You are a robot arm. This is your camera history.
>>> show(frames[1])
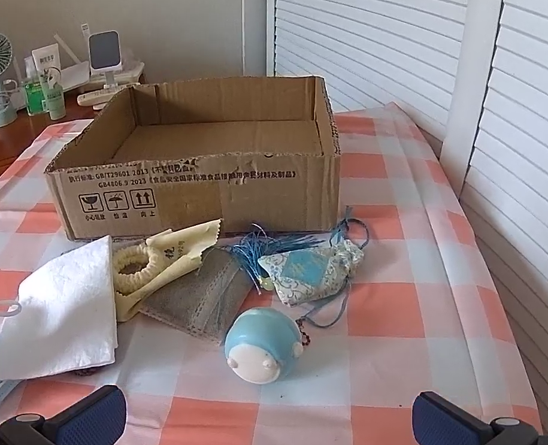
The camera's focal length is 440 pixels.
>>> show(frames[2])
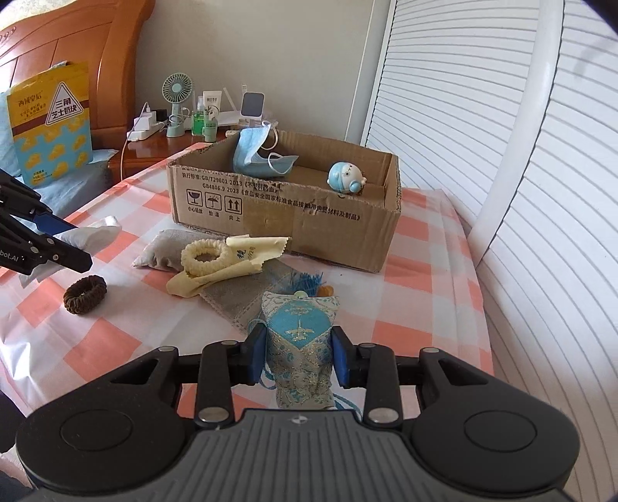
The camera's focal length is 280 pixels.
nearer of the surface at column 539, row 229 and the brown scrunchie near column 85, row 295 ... the brown scrunchie near column 85, row 295
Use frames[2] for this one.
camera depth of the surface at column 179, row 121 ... 30.8 in
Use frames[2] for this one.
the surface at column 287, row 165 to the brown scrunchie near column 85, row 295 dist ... 12.6 in
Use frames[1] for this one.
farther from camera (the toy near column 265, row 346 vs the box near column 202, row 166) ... the box
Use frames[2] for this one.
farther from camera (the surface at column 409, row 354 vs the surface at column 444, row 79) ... the surface at column 444, row 79
